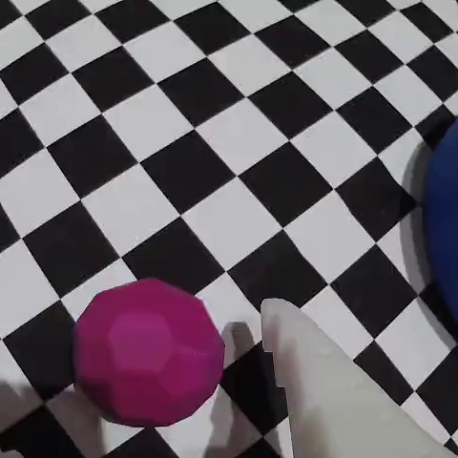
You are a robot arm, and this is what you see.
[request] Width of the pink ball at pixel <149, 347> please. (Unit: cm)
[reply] 3.2cm
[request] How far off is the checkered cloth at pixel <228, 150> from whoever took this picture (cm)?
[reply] 15.3cm
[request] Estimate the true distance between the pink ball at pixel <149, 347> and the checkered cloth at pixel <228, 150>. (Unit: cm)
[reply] 7.2cm
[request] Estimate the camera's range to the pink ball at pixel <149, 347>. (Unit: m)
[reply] 0.100m
